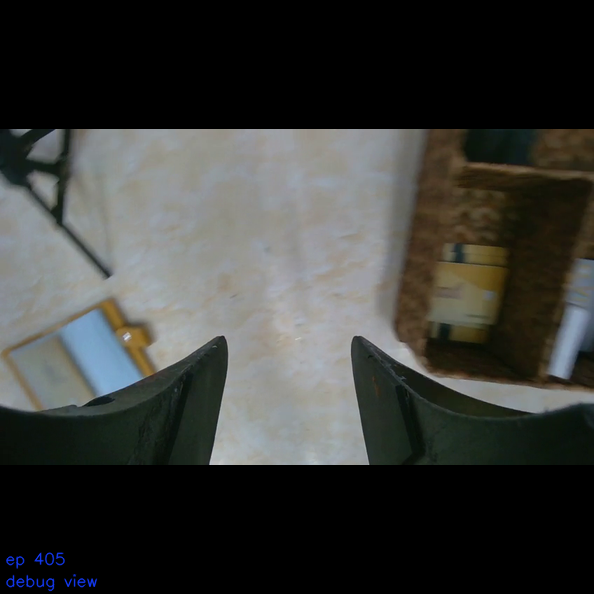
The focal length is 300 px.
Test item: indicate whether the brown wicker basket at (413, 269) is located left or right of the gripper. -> right
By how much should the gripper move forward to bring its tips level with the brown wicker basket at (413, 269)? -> approx. 0.112 meters
